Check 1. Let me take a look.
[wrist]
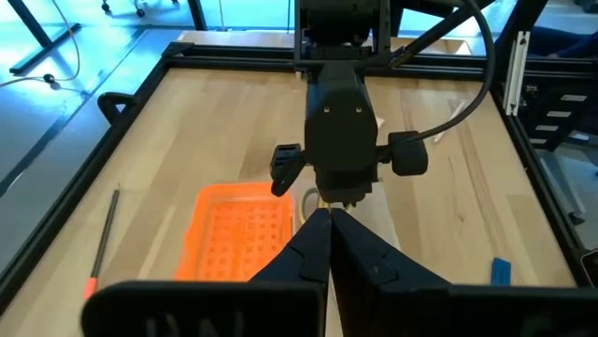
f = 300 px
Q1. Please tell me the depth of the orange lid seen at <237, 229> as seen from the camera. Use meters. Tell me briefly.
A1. 0.423 metres from the camera.

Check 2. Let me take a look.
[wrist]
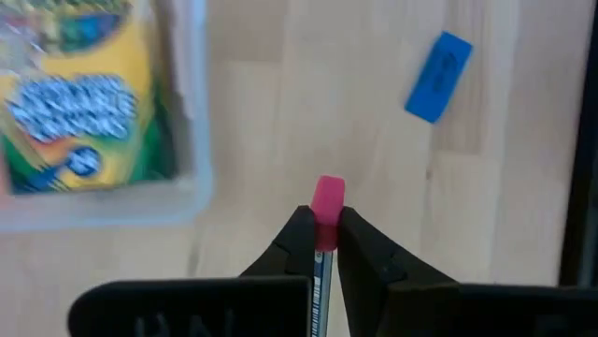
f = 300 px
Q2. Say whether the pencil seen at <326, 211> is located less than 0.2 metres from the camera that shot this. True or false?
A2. true

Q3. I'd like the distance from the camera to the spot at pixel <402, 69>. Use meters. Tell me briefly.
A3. 0.182 metres.

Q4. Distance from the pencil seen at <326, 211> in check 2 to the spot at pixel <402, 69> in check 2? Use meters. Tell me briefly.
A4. Approximately 0.123 metres.

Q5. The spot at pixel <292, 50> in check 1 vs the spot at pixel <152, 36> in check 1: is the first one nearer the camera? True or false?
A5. true

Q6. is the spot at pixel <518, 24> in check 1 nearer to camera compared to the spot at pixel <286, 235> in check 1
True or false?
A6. false

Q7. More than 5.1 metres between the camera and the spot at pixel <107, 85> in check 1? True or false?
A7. false

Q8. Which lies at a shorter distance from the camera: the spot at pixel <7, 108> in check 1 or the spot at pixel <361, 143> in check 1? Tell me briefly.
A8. The spot at pixel <361, 143> in check 1 is in front.

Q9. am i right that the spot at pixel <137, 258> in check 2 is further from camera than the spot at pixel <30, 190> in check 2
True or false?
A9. true

